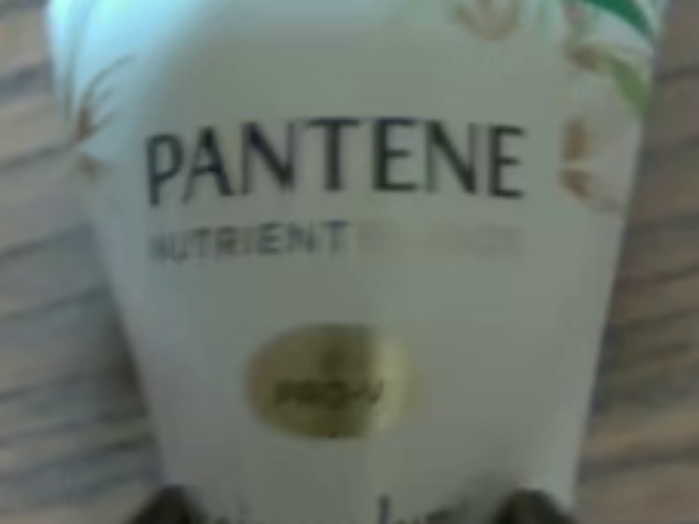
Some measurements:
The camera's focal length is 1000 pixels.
Find the distance between the surface at column 697, row 133 and the camera. In cm, please. Format: JSON
Answer: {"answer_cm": 11.6}
Find the depth of the surface at column 216, row 344. In cm, please. Format: JSON
Answer: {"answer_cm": 8.2}
does the surface at column 298, row 7 sit closer to the lens than the surface at column 65, row 448 does
Format: JSON
Answer: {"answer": true}
How far from the surface at column 216, row 344 is the surface at column 553, row 338, in cm? Format: JSON
Answer: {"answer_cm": 3.1}
The surface at column 237, row 424 — depth, in cm? Format: JSON
Answer: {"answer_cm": 8.2}
